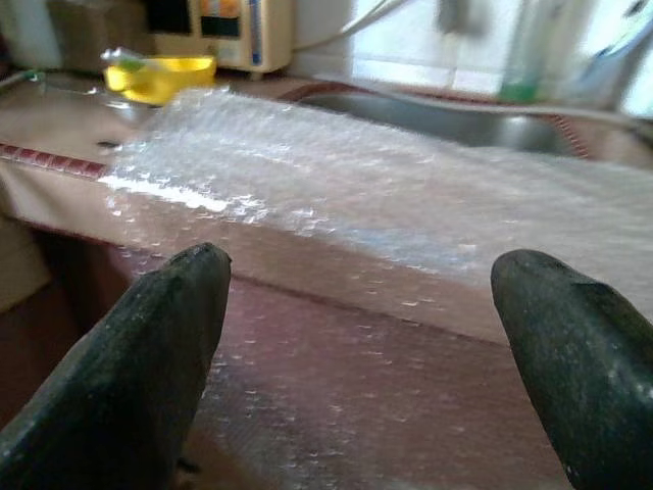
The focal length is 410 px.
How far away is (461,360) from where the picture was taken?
0.283 m

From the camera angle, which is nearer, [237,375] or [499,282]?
[499,282]

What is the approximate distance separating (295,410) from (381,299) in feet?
0.522

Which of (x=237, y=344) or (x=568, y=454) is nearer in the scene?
(x=568, y=454)

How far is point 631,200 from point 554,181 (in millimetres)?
53

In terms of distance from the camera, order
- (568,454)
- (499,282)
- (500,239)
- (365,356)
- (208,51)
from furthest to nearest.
1. (208,51)
2. (365,356)
3. (500,239)
4. (499,282)
5. (568,454)

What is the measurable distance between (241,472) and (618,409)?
19.65 inches

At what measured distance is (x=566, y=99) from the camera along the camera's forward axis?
64.1 centimetres

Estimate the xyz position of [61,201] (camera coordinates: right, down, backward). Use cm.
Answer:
(-24.8, -3.4, -38.5)

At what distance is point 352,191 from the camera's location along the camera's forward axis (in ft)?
0.948

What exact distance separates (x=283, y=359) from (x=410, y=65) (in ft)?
2.018

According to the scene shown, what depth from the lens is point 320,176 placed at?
30.6cm

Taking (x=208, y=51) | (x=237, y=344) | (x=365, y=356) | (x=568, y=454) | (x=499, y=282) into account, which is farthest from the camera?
(x=208, y=51)

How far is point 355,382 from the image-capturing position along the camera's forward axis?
32.6 cm

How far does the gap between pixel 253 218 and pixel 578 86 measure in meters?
0.594

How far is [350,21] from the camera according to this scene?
744 millimetres

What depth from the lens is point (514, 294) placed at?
0.091 meters

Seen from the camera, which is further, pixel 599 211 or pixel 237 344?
pixel 237 344

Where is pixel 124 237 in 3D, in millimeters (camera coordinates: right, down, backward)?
(-175, 0, -360)

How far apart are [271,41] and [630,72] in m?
0.569

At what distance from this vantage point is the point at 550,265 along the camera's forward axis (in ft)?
0.277

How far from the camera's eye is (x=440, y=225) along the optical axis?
10.30 inches

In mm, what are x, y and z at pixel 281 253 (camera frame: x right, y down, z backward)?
(-30, 12, -299)
